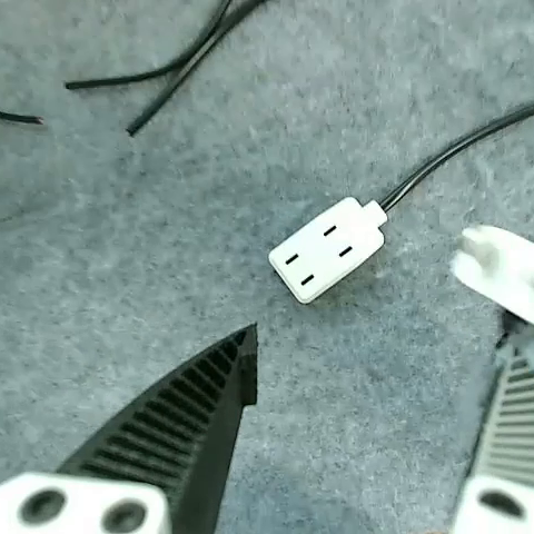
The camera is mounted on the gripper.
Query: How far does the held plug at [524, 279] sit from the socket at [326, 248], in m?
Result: about 0.130 metres
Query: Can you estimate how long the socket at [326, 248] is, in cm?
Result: about 5.7 centimetres
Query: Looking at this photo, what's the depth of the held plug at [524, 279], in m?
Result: about 0.103 metres
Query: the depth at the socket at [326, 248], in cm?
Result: about 22.9 centimetres
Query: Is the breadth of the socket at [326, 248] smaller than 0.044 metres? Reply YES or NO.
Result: YES
